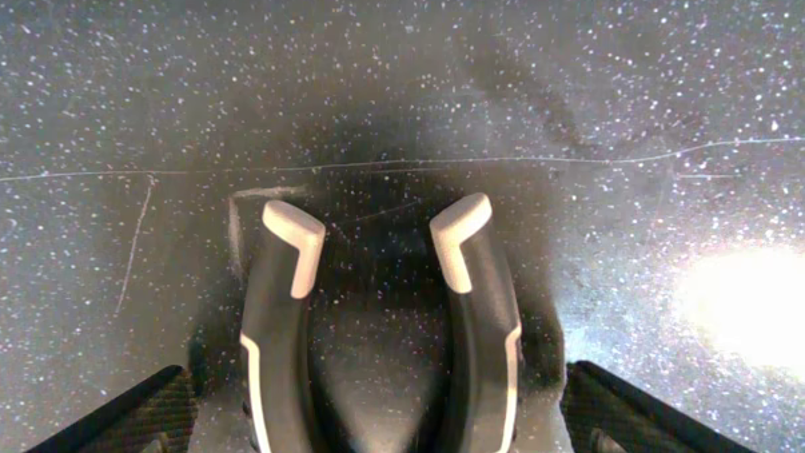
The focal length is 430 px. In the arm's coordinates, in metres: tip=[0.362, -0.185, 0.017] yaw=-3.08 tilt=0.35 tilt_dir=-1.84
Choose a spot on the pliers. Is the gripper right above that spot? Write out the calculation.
Pliers: pixel (285, 324)
Spot straight below the gripper: (368, 383)
Error right in the image ≈ -0.016 m
Error up in the image ≈ 0.021 m
Image right, in the arm's axes = (cos(yaw), sin(yaw)) = (cos(-3.08), sin(-3.08)) = (-0.998, -0.062)
Image up, in the arm's axes = (-sin(yaw), cos(yaw)) = (0.062, -0.998)
Move = error right × image right + error up × image up = -0.016 × (-0.998, -0.062) + 0.021 × (0.062, -0.998) = (0.017, -0.020) m
New position = tip + move = (0.362, -0.185) + (0.017, -0.020) = (0.379, -0.205) m
Distance to move = √(0.017² + (-0.020)²) = 0.026 m
Lined up (within 0.02 m)? 0.026 ≥ 0.02, so no
